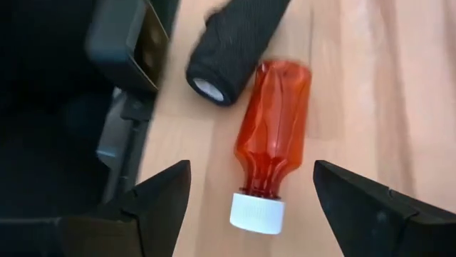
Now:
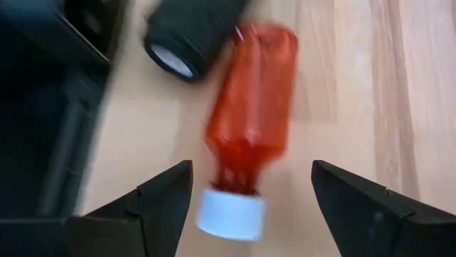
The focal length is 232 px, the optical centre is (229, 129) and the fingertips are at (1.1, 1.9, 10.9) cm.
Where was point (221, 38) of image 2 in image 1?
[249, 71]
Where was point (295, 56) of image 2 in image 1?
[309, 85]
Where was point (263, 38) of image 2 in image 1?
[282, 71]
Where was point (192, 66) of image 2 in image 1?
[225, 93]
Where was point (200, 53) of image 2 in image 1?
[232, 83]
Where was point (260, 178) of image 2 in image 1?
[279, 184]
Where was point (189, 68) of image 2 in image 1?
[222, 95]
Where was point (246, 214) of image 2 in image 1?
[269, 213]
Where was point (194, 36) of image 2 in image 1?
[227, 69]
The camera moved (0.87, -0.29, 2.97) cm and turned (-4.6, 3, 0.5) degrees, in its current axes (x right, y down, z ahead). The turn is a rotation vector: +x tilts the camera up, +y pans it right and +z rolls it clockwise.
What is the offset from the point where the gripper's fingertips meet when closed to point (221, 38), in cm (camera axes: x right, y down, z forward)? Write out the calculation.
Match in image 1: (249, 71)
Lens distortion: small, but the shift is too small to rely on once the turn is undone
Depth: about 12.1 cm
Right of the camera = (x - centre x) * depth / focal length = (221 - 229) * 12.1 / 232 = -0.4 cm
Down from the camera = (y - centre y) * depth / focal length = (38 - 129) * 12.1 / 232 = -4.7 cm
From the fingertips = (right, down, depth) - fingertips = (-0.4, -4.7, 12.1) - (1.1, 1.9, 10.9) = (-1.5, -6.6, 1.2) cm
Is that point where the fingertips would close? no
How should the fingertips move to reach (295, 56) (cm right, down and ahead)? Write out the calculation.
Match in image 1: (309, 85)
Lens distortion: small, but the shift is too small to rely on once the turn is undone
Depth: about 12.2 cm
Right of the camera = (x - centre x) * depth / focal length = (295 - 229) * 12.2 / 232 = 3.5 cm
Down from the camera = (y - centre y) * depth / focal length = (56 - 129) * 12.2 / 232 = -3.8 cm
From the fingertips = (right, down, depth) - fingertips = (3.5, -3.8, 12.2) - (1.1, 1.9, 10.9) = (2.4, -5.7, 1.3) cm
Is that point where the fingertips would close? no
